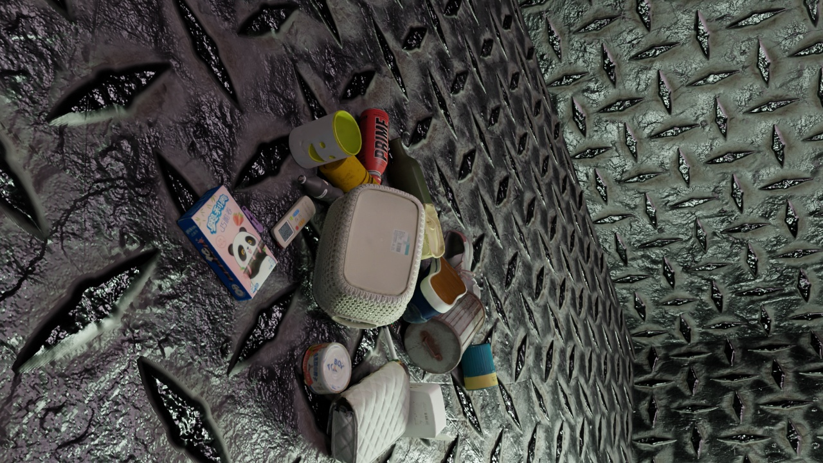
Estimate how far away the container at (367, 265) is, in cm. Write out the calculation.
Opposite edges: (367, 183), (367, 328)
Physical size across the view ≈ 25.4 cm
Apparent size = 328 - 183 = 145 px
Focal length ≈ 590 px
Depth = focal length × physical size / apparent size = 590 × 25.4 / 145 = 103.4 cm
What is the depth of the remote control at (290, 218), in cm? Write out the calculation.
Opposite edges: (312, 201), (275, 241)
Physical size across the view ≈ 9.5 cm
Apparent size = √((312 - 275)² + (241 - 201)²) = 54 px
Depth = focal length × physical size / apparent size = 590 × 9.5 / 54 = 103.8 cm
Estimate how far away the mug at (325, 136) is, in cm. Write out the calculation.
Opposite edges: (289, 150), (359, 129)
Physical size across the view ≈ 13.3 cm
Apparent size = √((359 - 289)² + (150 - 129)²) = 73 px
Depth = focal length × physical size / apparent size = 590 × 13.3 / 73 = 107.5 cm
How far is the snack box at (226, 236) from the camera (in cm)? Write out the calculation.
Opposite edges: (198, 200), (263, 284)
Physical size across the view ≈ 15.8 cm
Apparent size = √((263 - 198)² + (284 - 200)²) = 106 px
Depth = focal length × physical size / apparent size = 590 × 15.8 / 106 = 87.9 cm
